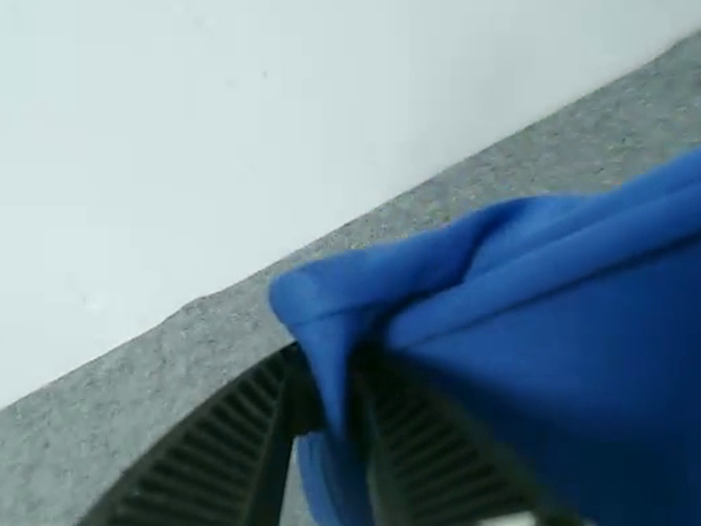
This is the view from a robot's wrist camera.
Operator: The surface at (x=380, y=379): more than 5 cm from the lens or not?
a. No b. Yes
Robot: b
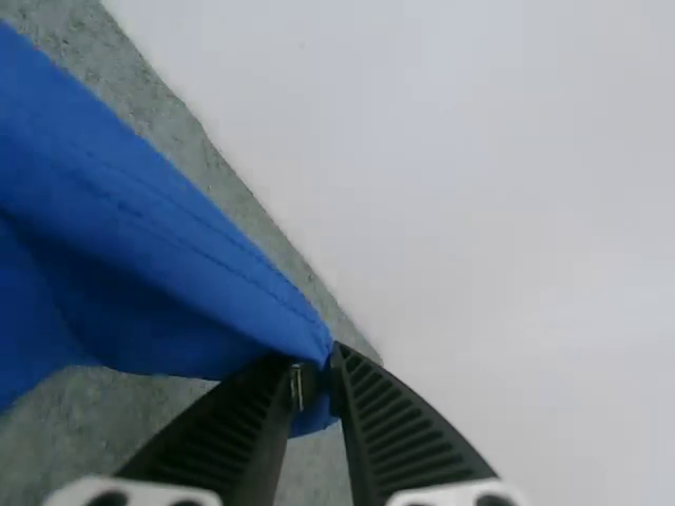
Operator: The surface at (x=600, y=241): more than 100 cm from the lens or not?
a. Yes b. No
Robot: b
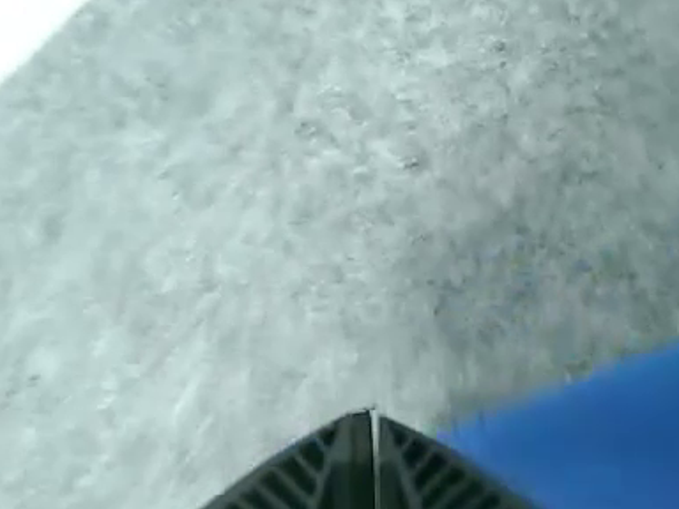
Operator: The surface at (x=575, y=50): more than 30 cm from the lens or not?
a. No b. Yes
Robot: a
